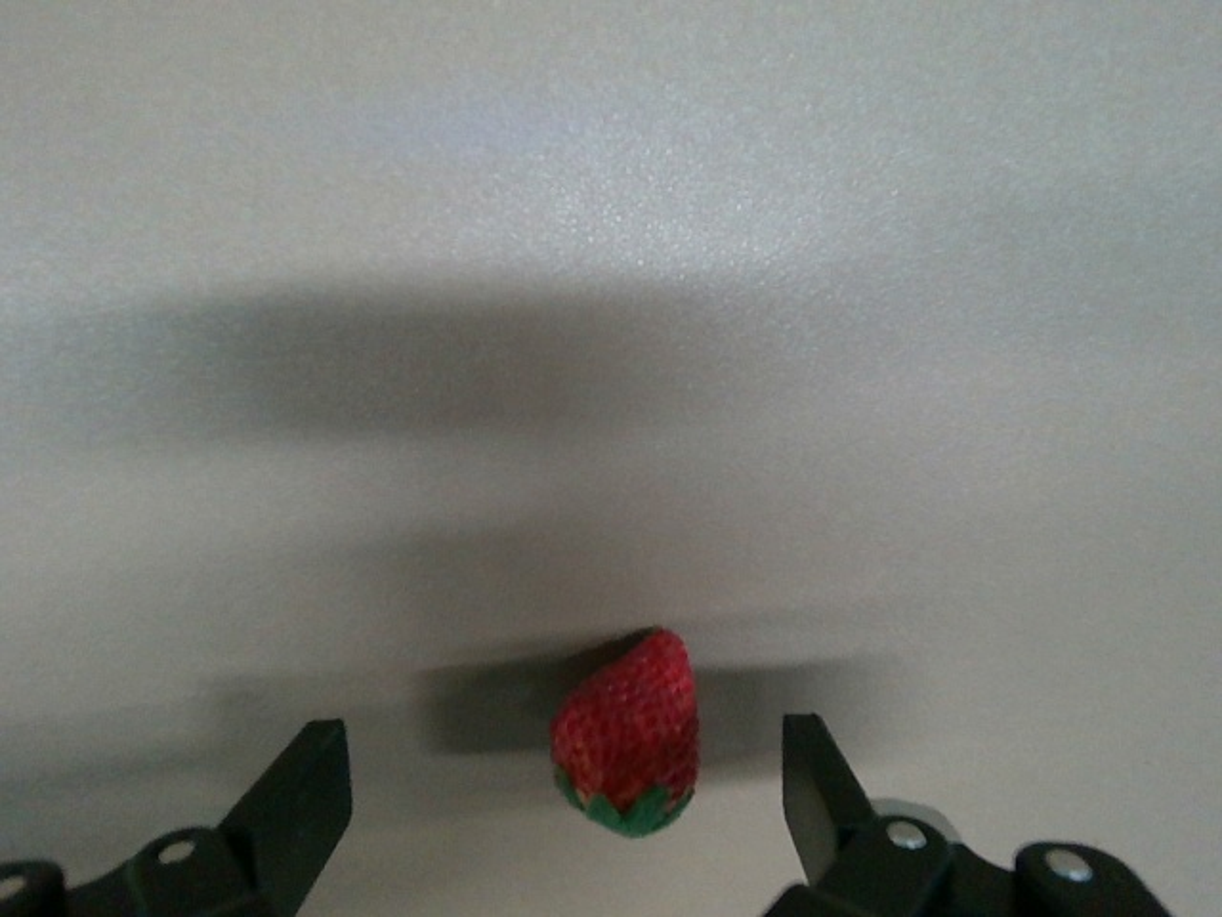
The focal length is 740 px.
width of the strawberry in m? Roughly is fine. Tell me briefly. Looks like 0.03 m.
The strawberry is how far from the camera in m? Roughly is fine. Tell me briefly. 0.14 m, roughly.
